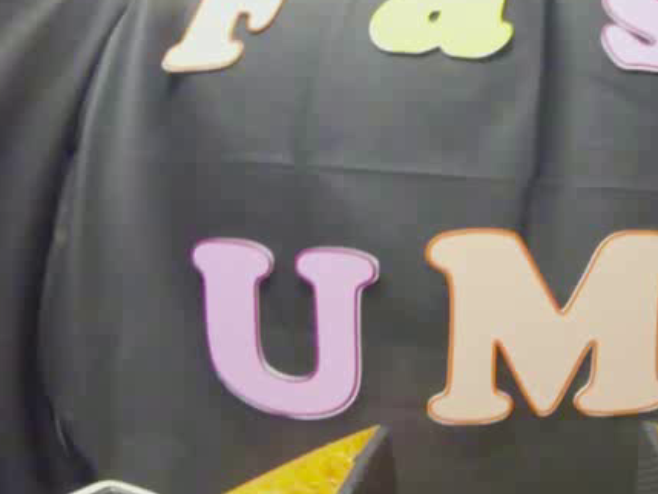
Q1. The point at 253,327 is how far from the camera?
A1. 72.3 cm

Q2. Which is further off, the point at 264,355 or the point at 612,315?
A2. The point at 264,355

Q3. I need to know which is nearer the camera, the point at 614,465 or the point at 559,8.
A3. The point at 614,465

